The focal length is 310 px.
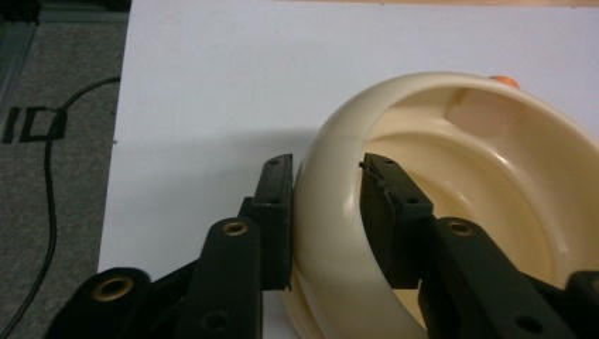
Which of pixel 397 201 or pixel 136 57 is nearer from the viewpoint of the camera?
pixel 397 201

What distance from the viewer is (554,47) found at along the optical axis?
0.879 ft

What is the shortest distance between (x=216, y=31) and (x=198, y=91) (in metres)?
0.057

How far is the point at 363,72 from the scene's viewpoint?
0.743 feet

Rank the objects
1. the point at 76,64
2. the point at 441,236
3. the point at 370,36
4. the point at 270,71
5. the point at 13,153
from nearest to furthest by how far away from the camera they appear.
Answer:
the point at 441,236
the point at 270,71
the point at 370,36
the point at 13,153
the point at 76,64

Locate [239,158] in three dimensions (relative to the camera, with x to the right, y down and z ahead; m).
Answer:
(-0.036, -0.007, 0.185)

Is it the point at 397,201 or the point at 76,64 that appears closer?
the point at 397,201

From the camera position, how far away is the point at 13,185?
0.785 m

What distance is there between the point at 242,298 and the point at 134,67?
0.669 feet

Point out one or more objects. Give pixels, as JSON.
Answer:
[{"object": "cable", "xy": [48, 163]}, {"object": "pot", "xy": [495, 212]}]

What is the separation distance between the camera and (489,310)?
0.049 m

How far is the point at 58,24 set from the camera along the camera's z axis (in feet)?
3.348

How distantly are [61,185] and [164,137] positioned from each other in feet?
2.699

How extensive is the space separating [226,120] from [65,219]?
31.54 inches

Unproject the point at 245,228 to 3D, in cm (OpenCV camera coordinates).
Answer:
(-1.3, 1.4, 7.2)

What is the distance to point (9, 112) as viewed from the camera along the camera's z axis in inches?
34.21

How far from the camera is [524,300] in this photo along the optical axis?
0.051 meters

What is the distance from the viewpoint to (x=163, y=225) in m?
0.163
